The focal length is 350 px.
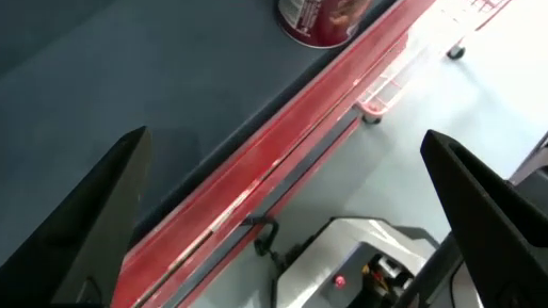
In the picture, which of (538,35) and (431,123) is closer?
(431,123)

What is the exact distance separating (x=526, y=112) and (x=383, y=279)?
102.3cm

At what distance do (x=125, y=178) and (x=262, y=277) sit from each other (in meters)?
1.059

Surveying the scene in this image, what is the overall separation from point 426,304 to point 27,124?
0.376 m

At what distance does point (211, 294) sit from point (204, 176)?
909 mm

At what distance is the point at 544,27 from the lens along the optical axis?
1.635 m

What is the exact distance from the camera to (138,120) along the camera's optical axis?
22.6cm

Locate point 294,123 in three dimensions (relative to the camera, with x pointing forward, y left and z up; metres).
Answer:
(0.258, -0.015, 0.022)

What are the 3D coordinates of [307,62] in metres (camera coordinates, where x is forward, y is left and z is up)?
(0.258, -0.024, 0.067)

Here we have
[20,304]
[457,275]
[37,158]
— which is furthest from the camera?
[457,275]

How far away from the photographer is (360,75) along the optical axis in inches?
11.92

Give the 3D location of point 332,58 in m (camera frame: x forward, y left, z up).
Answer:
(0.269, -0.044, 0.073)

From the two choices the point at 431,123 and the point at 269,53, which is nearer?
the point at 269,53

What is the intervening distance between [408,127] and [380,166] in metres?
0.209

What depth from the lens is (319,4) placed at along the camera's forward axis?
0.229 metres

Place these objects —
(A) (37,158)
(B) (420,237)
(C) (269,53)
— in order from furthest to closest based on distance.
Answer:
1. (B) (420,237)
2. (C) (269,53)
3. (A) (37,158)

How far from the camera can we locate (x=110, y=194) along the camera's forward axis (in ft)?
0.294

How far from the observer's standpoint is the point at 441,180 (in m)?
0.115

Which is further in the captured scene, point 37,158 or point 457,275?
point 457,275

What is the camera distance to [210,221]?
23.9cm

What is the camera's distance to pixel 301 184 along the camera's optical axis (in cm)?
112.7

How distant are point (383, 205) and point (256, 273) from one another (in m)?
0.521

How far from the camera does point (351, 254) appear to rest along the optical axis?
3.197 feet
